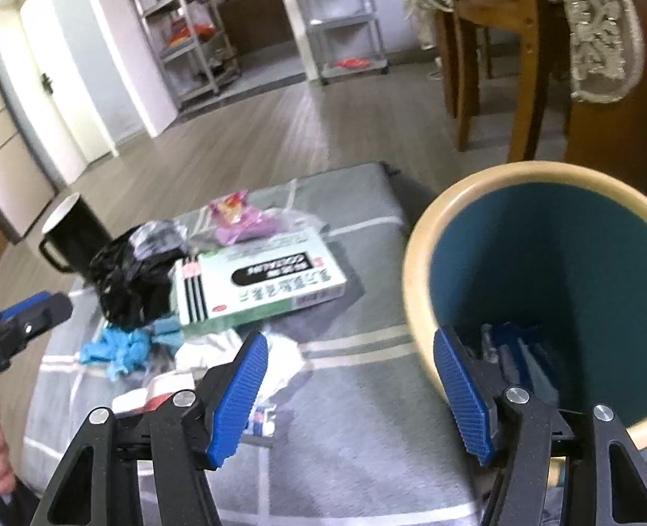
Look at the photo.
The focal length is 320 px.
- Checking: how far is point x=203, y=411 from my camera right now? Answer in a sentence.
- The camera's distance to point x=203, y=411 comes out to 7.4cm.
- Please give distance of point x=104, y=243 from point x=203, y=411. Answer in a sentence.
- distance from point x=104, y=243 to point x=203, y=411 is roughly 41.5cm
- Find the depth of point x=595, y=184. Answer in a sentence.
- Point x=595, y=184 lies at roughly 20.5cm from the camera.
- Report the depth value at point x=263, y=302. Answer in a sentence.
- Along the camera's viewing axis, point x=263, y=302 is 21.7cm out.
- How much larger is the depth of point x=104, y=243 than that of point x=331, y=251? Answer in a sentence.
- Seen from the camera, point x=104, y=243 lies further off than point x=331, y=251 by about 9.1cm.
